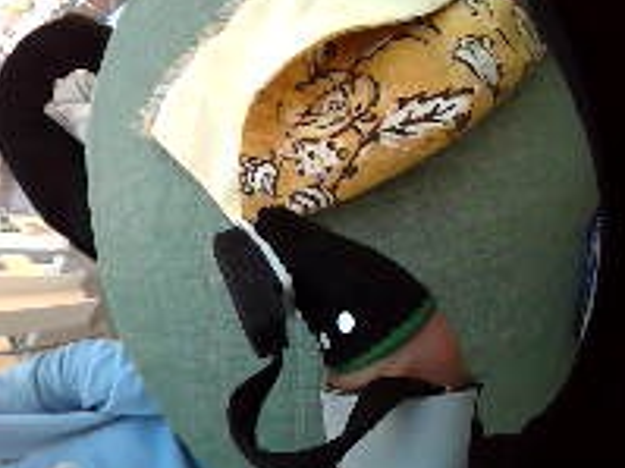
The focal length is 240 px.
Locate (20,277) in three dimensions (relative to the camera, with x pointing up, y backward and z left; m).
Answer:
(-0.280, -0.591, 1.375)

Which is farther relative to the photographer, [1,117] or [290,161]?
[1,117]

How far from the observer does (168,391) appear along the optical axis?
0.15 meters

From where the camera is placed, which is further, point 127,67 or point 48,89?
point 48,89

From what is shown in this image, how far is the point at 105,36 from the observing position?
301 millimetres

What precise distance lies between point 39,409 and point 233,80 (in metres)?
0.44

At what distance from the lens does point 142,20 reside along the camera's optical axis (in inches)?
6.79

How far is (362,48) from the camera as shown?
0.406 feet

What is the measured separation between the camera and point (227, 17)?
0.15 m

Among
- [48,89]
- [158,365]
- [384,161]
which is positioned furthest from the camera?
[48,89]

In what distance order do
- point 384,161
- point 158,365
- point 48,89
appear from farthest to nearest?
point 48,89
point 158,365
point 384,161

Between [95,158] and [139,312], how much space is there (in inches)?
7.01

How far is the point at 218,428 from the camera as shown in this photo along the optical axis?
14.5cm

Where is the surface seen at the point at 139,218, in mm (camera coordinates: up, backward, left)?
(12, -163, 137)

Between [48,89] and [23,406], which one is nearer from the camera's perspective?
[23,406]

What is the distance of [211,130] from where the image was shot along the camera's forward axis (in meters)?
0.14

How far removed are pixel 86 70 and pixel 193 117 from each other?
1.643 feet

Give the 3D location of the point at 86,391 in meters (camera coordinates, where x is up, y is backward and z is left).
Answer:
(-0.218, -0.183, 0.250)

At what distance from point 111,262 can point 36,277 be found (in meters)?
1.31

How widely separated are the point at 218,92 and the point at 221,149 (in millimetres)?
44

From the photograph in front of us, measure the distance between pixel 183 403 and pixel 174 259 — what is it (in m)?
0.12

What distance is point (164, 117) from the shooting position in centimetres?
15.4

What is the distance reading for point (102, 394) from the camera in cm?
18.6
